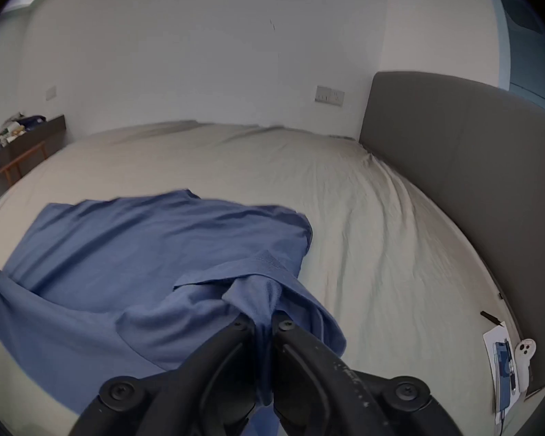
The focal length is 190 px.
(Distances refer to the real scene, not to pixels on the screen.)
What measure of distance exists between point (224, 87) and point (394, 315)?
4.045 feet

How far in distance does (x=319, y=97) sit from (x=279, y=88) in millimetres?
239

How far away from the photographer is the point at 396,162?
0.76 metres

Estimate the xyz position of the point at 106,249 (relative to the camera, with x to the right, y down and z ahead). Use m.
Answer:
(-0.275, 0.048, 0.241)

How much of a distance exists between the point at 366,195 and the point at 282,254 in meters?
0.36

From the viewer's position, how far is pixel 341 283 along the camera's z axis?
0.26 metres

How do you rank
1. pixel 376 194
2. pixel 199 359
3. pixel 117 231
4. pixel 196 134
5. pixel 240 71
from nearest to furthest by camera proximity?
pixel 199 359
pixel 117 231
pixel 376 194
pixel 196 134
pixel 240 71

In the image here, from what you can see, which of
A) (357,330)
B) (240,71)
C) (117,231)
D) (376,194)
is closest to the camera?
(357,330)

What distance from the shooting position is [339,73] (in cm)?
90.6

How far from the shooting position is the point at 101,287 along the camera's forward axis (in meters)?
0.19

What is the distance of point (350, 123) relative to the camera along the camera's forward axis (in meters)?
1.09

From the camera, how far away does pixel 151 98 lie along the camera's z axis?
35.75 inches

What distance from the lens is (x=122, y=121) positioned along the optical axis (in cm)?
95.3

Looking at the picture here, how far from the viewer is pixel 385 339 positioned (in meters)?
0.19

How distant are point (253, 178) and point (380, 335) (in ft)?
1.39

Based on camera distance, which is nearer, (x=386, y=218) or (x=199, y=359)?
(x=199, y=359)

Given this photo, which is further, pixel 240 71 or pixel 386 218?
pixel 240 71

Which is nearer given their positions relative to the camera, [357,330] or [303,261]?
[357,330]

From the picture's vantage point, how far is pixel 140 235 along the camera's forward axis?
0.27m

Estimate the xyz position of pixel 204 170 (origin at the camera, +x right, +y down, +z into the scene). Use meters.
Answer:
(-0.184, -0.131, 0.499)

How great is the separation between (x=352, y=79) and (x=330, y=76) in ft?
0.46

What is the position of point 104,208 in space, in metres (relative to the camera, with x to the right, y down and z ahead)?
(-0.359, -0.025, 0.314)

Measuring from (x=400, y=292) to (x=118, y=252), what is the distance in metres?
0.45
